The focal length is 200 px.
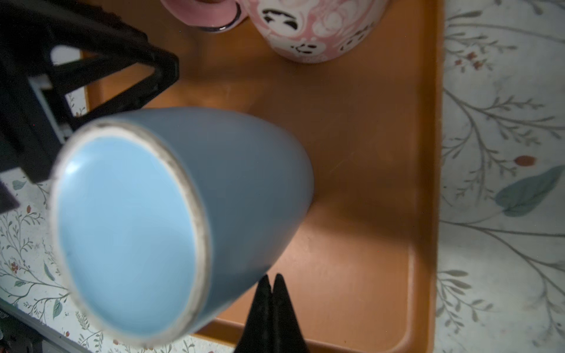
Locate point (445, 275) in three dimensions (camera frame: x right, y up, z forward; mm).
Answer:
(108, -60, 123)

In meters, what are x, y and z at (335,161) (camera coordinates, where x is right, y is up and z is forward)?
(0.042, 0.007, 0.132)

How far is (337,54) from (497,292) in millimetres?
161

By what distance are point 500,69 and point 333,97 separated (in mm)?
86

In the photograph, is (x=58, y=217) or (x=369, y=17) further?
(x=369, y=17)

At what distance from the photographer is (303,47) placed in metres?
0.106

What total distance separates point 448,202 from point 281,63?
0.438 feet

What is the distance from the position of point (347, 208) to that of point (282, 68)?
100 millimetres

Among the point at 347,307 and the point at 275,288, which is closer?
the point at 275,288

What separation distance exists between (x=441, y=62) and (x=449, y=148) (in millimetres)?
46

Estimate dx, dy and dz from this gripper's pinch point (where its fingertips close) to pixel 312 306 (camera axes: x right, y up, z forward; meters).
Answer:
(0.031, -0.044, 0.053)

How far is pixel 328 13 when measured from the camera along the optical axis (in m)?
0.082

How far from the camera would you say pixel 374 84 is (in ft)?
0.397

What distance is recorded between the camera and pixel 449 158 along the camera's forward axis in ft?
0.382

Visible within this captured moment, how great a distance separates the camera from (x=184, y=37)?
0.157 meters

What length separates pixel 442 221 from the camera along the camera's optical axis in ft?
0.396

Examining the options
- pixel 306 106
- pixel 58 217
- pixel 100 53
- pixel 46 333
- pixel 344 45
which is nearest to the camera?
pixel 58 217

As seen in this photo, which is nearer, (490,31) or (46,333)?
(490,31)

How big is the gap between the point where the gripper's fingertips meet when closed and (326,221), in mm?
61

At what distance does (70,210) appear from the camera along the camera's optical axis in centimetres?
6.2

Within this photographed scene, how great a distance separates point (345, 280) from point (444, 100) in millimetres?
123

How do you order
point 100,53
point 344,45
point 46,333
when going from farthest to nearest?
1. point 46,333
2. point 344,45
3. point 100,53

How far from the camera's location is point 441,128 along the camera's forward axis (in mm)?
105

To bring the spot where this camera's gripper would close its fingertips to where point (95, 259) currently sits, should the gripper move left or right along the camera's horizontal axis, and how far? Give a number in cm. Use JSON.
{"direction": "left", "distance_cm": 5.4}

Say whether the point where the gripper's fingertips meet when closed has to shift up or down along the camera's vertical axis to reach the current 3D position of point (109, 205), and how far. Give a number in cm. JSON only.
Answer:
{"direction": "up", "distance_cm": 4.1}

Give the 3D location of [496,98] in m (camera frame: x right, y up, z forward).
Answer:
(0.122, 0.037, 0.108)

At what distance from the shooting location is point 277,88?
139 mm
